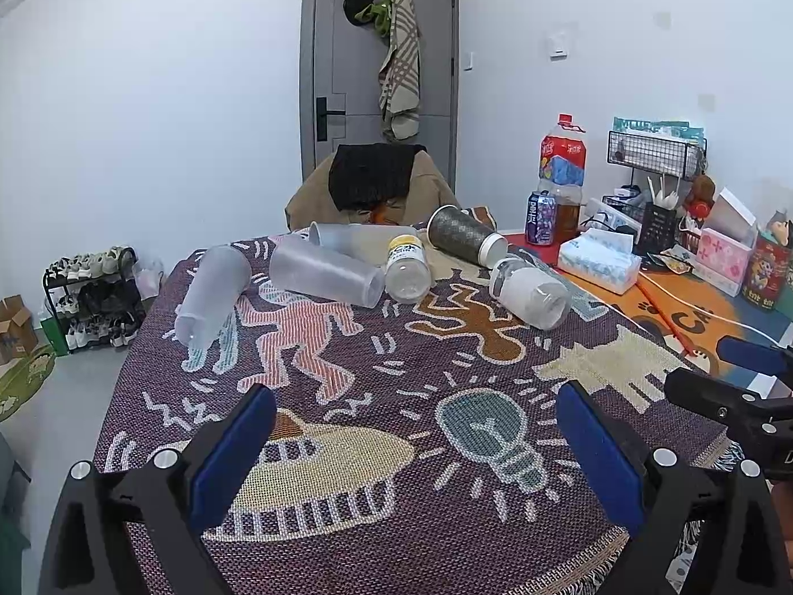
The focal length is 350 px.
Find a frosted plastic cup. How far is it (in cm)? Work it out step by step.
Pixel: (301, 267)
Opposite edges: (318, 296), (335, 252)
Size in the image = √((335 - 318)² + (296 - 252)²) = 47 px
True size ≈ 6.8 cm
Depth = focal length × true size / size in the image = 350 × 6.8 / 47 = 50.6 cm
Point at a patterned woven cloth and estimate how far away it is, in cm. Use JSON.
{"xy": [415, 509], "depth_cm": 22.0}
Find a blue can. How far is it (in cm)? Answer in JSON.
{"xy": [543, 208], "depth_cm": 69.6}
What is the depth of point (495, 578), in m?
0.166
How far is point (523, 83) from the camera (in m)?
1.312
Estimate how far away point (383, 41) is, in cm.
155.4
